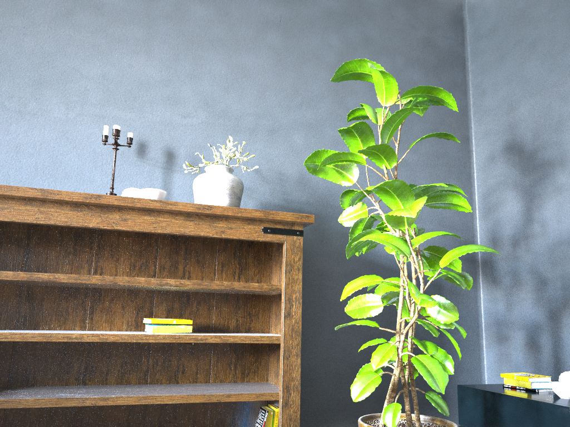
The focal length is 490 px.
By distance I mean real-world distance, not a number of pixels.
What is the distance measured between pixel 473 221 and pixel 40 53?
8.81 feet

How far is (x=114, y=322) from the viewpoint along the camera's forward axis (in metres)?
2.33

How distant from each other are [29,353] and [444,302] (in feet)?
5.88

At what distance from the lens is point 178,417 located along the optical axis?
235cm

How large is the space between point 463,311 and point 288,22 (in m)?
2.07

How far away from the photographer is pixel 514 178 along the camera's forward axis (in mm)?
2919

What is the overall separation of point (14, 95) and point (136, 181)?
71cm

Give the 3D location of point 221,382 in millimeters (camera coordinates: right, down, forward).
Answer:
(-313, 801, 2445)

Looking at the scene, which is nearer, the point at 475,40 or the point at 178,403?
the point at 178,403

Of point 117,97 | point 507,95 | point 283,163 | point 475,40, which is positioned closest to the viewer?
point 117,97

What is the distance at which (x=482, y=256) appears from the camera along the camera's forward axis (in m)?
3.12

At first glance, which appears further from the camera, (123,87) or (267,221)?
(123,87)

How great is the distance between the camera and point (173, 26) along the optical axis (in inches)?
108

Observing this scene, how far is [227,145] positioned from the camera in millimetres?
2497

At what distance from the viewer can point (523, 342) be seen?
2752 millimetres

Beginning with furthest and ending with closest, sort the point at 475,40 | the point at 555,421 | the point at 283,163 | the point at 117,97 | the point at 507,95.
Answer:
the point at 475,40
the point at 507,95
the point at 283,163
the point at 117,97
the point at 555,421

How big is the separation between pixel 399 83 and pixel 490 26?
0.72 m

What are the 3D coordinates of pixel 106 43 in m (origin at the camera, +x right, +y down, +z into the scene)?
(-0.94, -0.94, 2.60)

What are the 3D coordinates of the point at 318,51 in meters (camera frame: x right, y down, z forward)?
(0.20, -1.04, 3.03)

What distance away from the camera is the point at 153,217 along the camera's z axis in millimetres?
2105

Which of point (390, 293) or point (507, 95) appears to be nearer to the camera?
point (390, 293)

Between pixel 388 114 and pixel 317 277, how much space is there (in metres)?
0.99

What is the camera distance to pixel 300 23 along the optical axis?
9.91 ft
